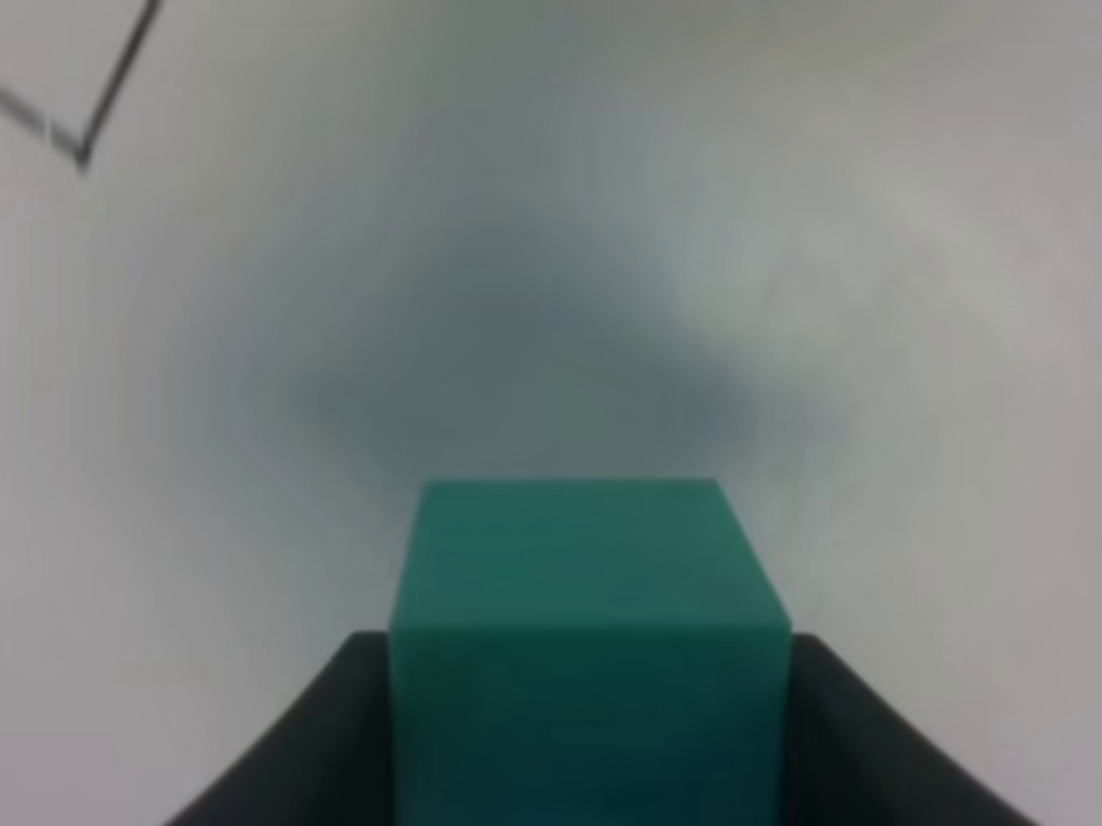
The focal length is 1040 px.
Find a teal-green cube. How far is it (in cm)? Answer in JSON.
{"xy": [591, 635], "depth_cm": 10.4}
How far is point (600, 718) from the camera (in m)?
0.10
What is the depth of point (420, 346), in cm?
22.4
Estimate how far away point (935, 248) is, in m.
0.21
